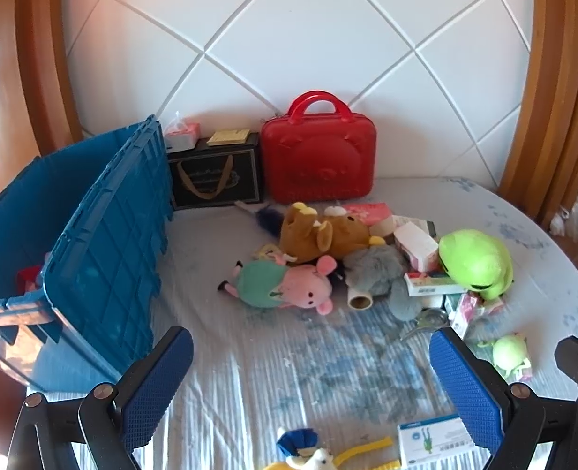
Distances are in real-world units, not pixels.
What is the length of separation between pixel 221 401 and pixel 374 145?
2.218ft

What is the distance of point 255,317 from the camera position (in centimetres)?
52.5

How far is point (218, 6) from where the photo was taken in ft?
1.88

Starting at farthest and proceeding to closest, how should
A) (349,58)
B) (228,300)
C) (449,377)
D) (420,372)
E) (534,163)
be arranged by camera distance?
(534,163) > (349,58) > (228,300) > (420,372) > (449,377)

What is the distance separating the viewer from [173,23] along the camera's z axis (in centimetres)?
58.8

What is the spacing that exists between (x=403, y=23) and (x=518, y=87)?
51.4 centimetres

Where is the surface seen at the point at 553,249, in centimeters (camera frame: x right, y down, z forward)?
(78.9, 3.7, 59.4)

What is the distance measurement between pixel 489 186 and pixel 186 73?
3.848 ft

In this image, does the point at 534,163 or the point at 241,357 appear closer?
the point at 241,357

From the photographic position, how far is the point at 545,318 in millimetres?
431

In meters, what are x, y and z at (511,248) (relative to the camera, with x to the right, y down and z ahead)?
(0.606, 0.032, 0.617)

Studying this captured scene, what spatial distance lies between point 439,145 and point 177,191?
854 millimetres

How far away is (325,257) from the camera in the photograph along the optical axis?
20.61 inches

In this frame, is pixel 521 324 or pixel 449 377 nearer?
pixel 449 377

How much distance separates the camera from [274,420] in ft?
1.21

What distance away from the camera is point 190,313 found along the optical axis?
537mm

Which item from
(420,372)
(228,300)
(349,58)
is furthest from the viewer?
(349,58)

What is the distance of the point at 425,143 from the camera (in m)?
0.86

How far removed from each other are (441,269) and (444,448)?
33.4 centimetres

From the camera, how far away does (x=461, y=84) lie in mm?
718

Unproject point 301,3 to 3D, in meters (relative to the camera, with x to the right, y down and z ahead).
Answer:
(0.019, -0.615, 0.584)

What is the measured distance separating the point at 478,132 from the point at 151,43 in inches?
43.39

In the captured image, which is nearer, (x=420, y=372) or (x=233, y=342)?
(x=420, y=372)
